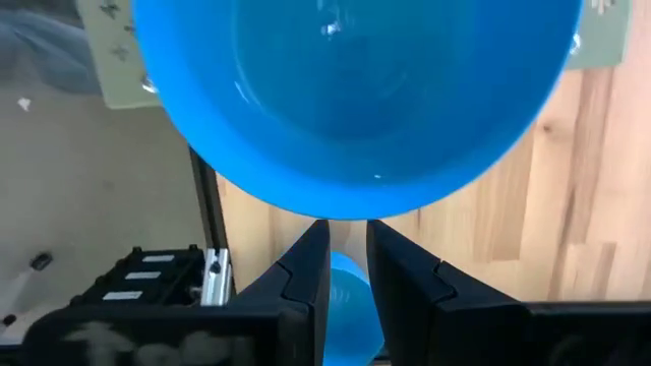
TCP approach distance the blue bowl at (x=353, y=331) (cm) = 15
tool-frame up/down offset to the blue bowl at (x=353, y=331) (cm; count up as positive) = -19
